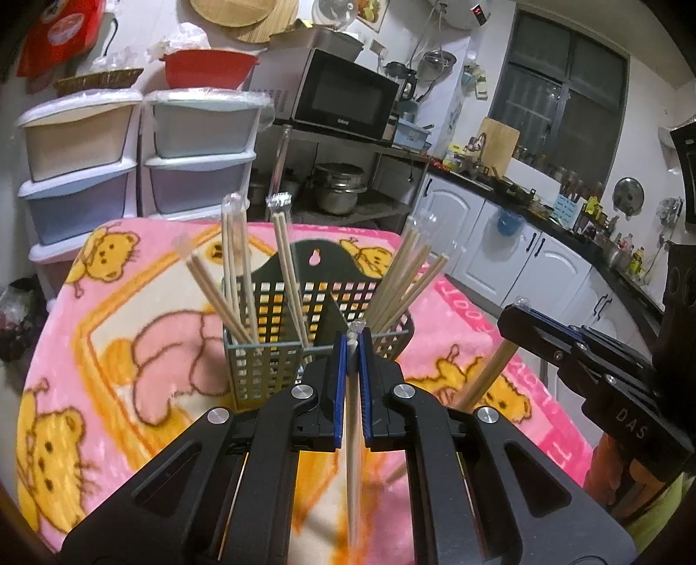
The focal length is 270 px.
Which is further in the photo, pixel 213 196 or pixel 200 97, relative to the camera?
pixel 213 196

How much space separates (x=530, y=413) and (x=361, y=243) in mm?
524

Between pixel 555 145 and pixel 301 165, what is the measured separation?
1988mm

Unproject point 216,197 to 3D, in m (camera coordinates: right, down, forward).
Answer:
(-0.386, -0.236, 0.702)

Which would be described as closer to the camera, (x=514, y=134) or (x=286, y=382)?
(x=286, y=382)

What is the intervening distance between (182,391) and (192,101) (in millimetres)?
587

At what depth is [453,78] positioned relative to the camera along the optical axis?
4.820 feet

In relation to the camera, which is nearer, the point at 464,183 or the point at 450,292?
the point at 450,292

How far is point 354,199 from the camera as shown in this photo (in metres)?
1.153

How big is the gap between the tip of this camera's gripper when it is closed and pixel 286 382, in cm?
13.7

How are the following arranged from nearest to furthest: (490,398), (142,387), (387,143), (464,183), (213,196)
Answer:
1. (142,387)
2. (490,398)
3. (213,196)
4. (387,143)
5. (464,183)

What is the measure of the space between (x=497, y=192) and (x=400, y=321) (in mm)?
1503

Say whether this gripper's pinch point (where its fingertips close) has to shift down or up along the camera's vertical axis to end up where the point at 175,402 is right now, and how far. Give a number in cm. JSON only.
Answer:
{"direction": "down", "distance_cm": 9.7}

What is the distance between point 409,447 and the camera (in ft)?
0.216

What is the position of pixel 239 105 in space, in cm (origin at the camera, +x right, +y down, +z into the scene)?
(-26.8, -42.8, 52.9)

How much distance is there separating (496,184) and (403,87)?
801 millimetres

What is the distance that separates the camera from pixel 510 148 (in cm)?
161.9

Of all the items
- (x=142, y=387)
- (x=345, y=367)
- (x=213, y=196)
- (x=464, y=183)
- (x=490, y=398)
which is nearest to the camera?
(x=345, y=367)

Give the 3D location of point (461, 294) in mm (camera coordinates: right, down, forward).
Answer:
(257, 39, 568)

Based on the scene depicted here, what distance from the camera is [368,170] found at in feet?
5.807

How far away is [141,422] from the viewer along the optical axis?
17.9 cm

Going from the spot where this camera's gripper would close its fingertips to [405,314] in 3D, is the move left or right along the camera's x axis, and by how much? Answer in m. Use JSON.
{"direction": "right", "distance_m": 0.058}

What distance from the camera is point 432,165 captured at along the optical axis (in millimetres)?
1569

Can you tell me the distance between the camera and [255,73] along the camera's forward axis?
75.0 centimetres

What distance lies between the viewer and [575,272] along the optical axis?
1.174 m

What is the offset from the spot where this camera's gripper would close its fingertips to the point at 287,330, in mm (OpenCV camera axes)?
(-58, 17, 122)

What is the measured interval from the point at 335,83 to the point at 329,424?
91.2 centimetres
